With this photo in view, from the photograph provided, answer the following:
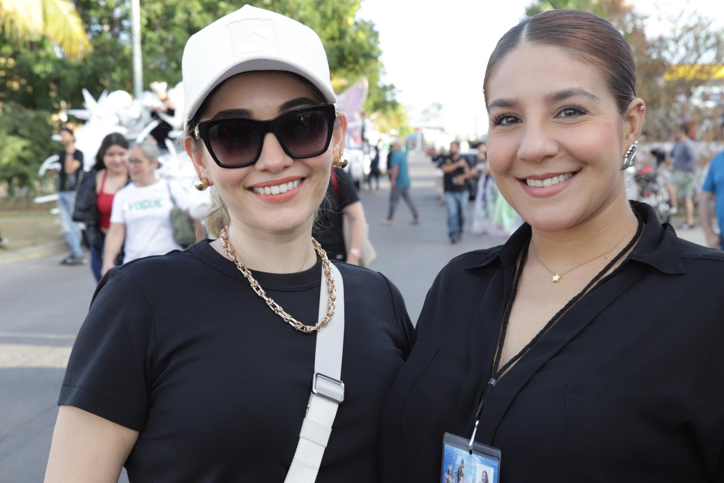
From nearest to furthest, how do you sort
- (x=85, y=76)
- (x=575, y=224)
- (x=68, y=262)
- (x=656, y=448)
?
(x=656, y=448) < (x=575, y=224) < (x=68, y=262) < (x=85, y=76)

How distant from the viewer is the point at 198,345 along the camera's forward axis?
1.80m

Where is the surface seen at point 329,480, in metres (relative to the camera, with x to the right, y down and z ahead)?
(-0.07, 0.51, 1.84)

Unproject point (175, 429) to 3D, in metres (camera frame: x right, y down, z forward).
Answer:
(-0.38, 0.38, 1.75)

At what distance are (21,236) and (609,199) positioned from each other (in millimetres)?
17428

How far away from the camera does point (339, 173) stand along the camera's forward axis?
21.9 feet

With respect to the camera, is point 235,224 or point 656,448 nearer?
point 656,448

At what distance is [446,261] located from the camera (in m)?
14.5

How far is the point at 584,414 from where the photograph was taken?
63.3 inches

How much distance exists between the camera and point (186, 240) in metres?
6.50

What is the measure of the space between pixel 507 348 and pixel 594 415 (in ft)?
0.96

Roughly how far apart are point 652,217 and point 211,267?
0.99 meters

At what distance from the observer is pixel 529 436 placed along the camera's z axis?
1.64 meters

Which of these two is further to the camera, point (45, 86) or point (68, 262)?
point (45, 86)

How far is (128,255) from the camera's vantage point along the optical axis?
661 centimetres

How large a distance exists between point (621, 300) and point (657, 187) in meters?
17.0

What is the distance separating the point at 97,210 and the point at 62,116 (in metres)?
18.4

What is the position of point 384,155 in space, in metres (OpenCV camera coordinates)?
(1.43, -5.31, 53.77)

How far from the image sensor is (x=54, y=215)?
73.8ft

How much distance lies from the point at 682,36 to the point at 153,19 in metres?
13.3

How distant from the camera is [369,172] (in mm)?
39527

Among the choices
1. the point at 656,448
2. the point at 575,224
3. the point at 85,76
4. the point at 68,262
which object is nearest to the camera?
the point at 656,448

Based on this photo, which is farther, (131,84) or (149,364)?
(131,84)
